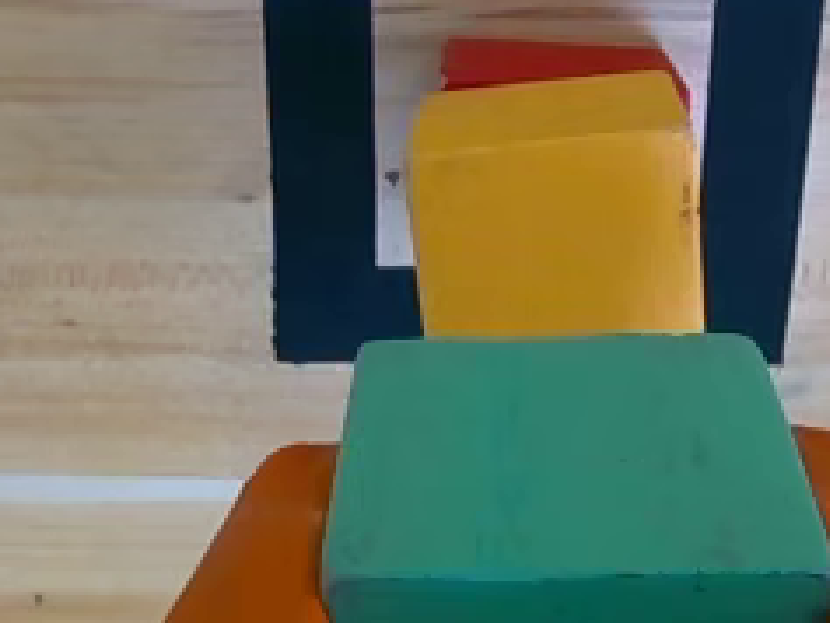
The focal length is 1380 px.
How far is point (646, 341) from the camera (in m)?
0.131
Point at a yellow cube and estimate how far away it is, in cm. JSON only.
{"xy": [551, 190], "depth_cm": 18.2}
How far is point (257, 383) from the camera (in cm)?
28.0
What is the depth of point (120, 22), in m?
0.251
